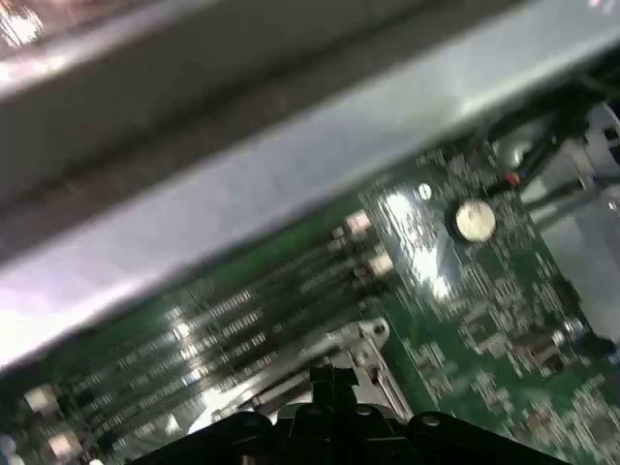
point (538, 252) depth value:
18cm.
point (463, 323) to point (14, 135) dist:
25cm.
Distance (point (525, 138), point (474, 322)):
10cm.
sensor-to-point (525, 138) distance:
20cm.
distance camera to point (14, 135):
20cm.
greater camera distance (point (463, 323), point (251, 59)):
Point (251, 59).
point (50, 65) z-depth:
20cm.
